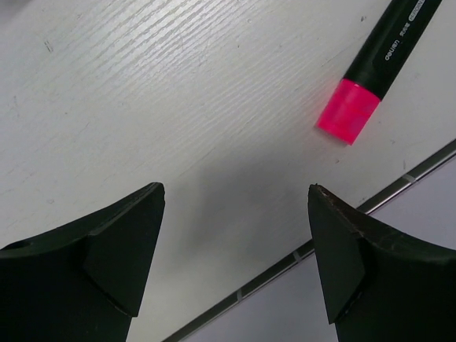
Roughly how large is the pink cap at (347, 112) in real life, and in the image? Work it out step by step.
Physical span ≈ 3.2 cm
Edge pixels: (334, 135), (362, 87)
Span in pixels = √((362 - 334)² + (135 - 87)²) = 56 px
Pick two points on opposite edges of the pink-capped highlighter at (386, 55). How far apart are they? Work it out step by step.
Physical span ≈ 2.6 cm
Edge pixels: (365, 42), (402, 65)
Span in pixels = √((402 - 365)² + (65 - 42)²) = 44 px
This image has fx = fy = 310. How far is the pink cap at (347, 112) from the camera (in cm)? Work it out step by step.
Depth = focal length · physical span / span in pixels = 310 · 3.2 / 56 = 17.7 cm
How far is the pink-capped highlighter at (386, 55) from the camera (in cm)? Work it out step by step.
Depth = focal length · physical span / span in pixels = 310 · 2.6 / 44 = 18.3 cm
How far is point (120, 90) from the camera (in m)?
0.19
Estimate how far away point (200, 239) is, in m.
0.21
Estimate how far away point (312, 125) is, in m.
0.20
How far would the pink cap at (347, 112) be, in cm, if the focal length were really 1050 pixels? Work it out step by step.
Depth = focal length · physical span / span in pixels = 1050 · 3.2 / 56 = 60.0 cm
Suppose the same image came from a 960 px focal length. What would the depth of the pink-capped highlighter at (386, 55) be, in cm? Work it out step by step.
Depth = focal length · physical span / span in pixels = 960 · 2.6 / 44 = 56.7 cm
